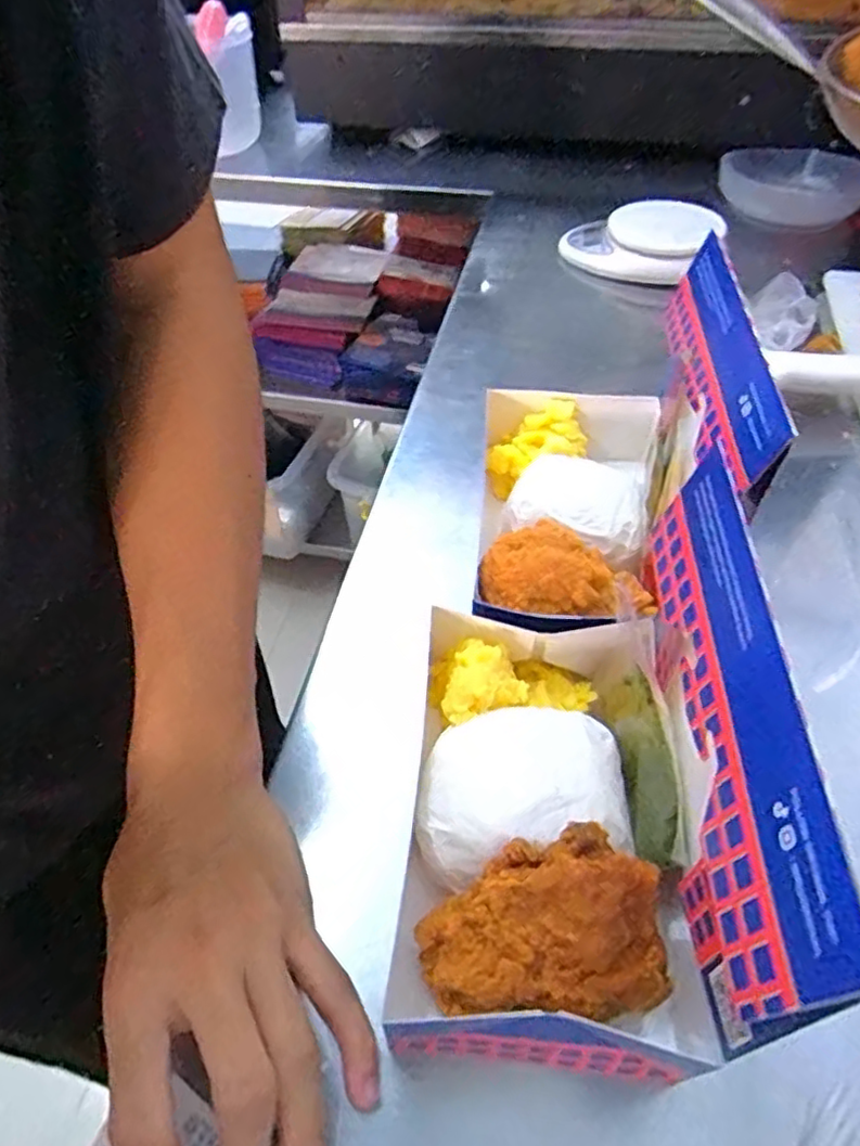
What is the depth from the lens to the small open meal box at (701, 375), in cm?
38.3
